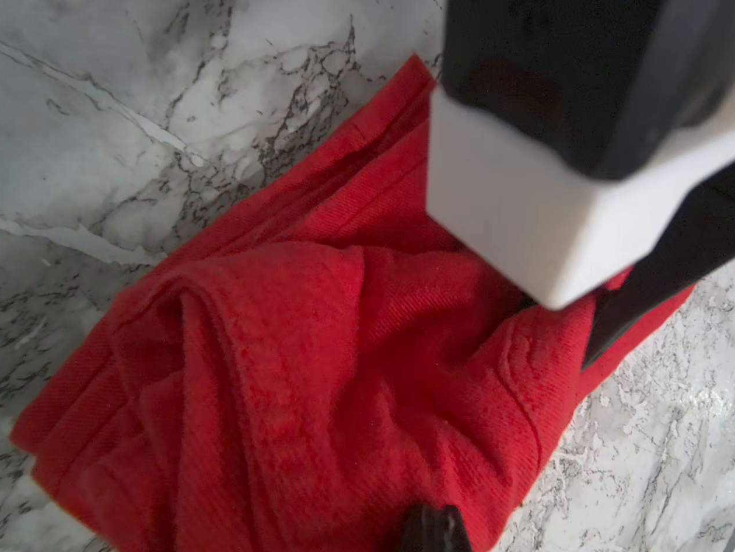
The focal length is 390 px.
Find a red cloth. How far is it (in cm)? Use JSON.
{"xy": [322, 375], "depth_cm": 10.4}
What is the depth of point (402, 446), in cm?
9.7
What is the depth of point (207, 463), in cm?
8.8
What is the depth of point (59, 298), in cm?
14.6
